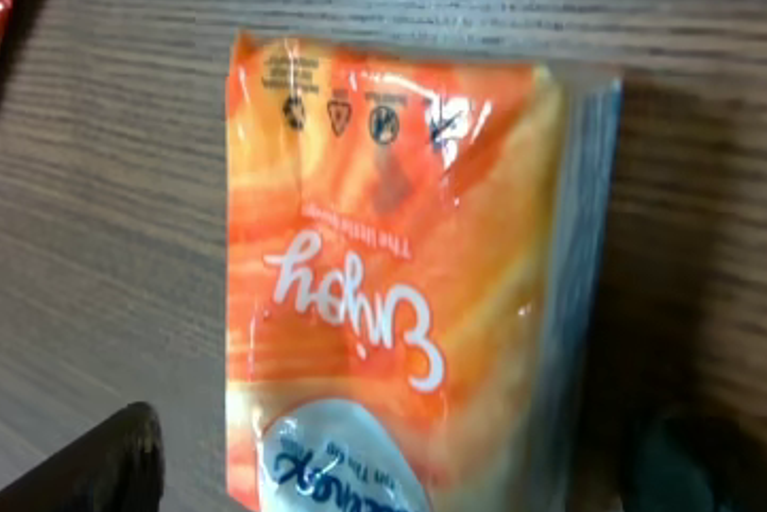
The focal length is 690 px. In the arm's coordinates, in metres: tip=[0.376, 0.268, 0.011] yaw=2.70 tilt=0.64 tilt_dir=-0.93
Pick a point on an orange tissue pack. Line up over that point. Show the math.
Orange tissue pack: pixel (389, 304)
Going straight down, the gripper lands at: (391, 438)
Error right in the image: about 0.009 m
Error up in the image: about 0.024 m
Image right, in the arm's axes = (cos(yaw), sin(yaw)) = (cos(2.70), sin(2.70)) = (-0.904, 0.427)
Image up, in the arm's axes = (-sin(yaw), cos(yaw)) = (-0.427, -0.904)
Move = error right * image right + error up * image up = 0.009 * (-0.904, 0.427) + 0.024 * (-0.427, -0.904) = (-0.018, -0.018) m
New position = tip + move = (0.376, 0.268) + (-0.018, -0.018) = (0.358, 0.250) m
Distance to move = sqrt((-0.018)^2 + (-0.018)^2) = 0.025 m
Lined up to begin with (within 0.02 m)? 0.025 >= 0.02, so no
